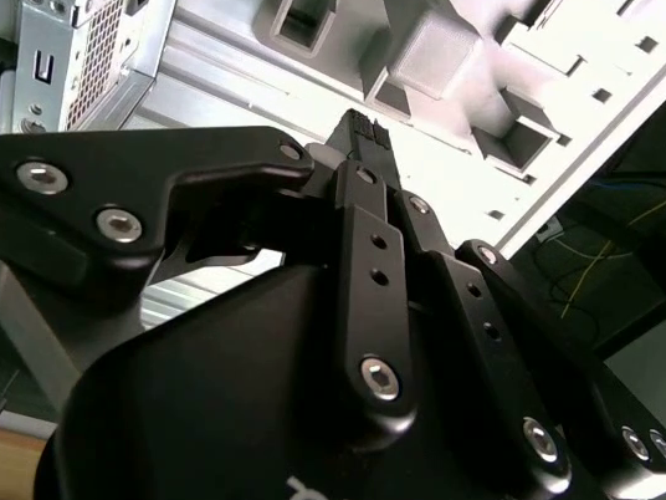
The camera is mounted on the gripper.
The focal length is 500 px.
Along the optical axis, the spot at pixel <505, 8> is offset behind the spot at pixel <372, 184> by 0.179 m.
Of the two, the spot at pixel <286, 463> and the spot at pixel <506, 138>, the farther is the spot at pixel <506, 138>.
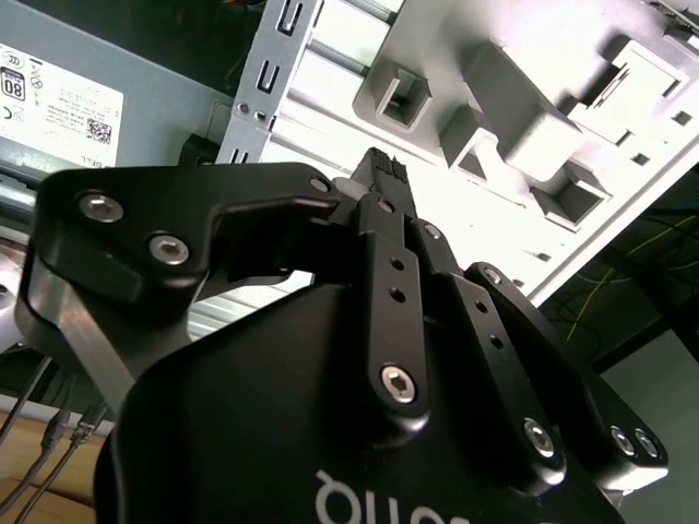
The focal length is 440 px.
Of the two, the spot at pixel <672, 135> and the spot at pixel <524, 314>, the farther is the spot at pixel <672, 135>.
